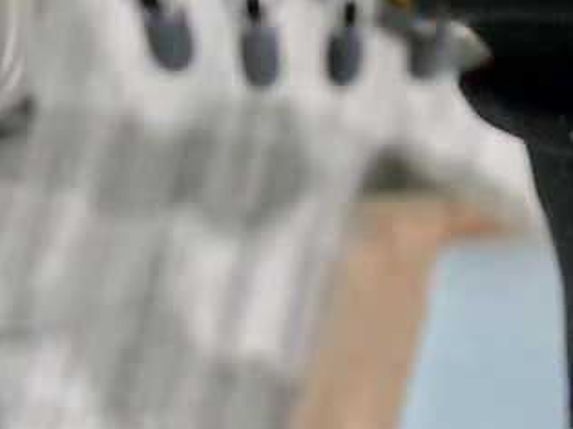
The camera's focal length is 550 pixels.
How much distance separates the camera from pixel (449, 393) (cm)? Reply in plain English.
Around 46.7 cm.
Range to pixel (176, 165) (cm)? Reply in plain English.
It's 58.3 cm away.
distance from camera to pixel (72, 46) (cm)? Reply in plain English.
Roughly 52.4 cm.
Which has the lower depth value, pixel (404, 152) or pixel (103, 176)? Reply in plain English.
Pixel (103, 176) is in front.
Estimate the camera's range to pixel (362, 130). [cm] Reply in plain English.
Close to 71.8 cm.
